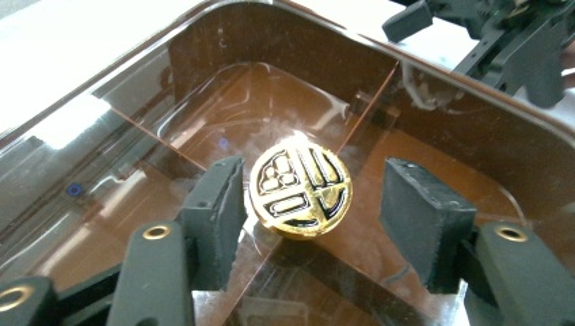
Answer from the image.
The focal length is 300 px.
<question>Depth reading at the spot at (330, 103)?
[A] 6.5 centimetres [B] 14.8 centimetres [C] 9.8 centimetres [D] 22.2 centimetres</question>
<answer>D</answer>
<question>Which is closest to the camera between the spot at (373, 53) and the spot at (214, 266)?
[A] the spot at (214, 266) [B] the spot at (373, 53)</question>
<answer>A</answer>
<question>What distance is the spot at (572, 170) from the camera at?
[A] 14.5 centimetres [B] 26.6 centimetres</question>
<answer>A</answer>
<question>How far does the spot at (399, 276) lie from the point of view of this shot?
[A] 16.4 centimetres [B] 35.0 centimetres [C] 24.0 centimetres [D] 51.1 centimetres</question>
<answer>A</answer>
<question>Would you say the spot at (243, 285) sits under 7 centimetres away from the camera?
[A] Yes [B] No</question>
<answer>B</answer>
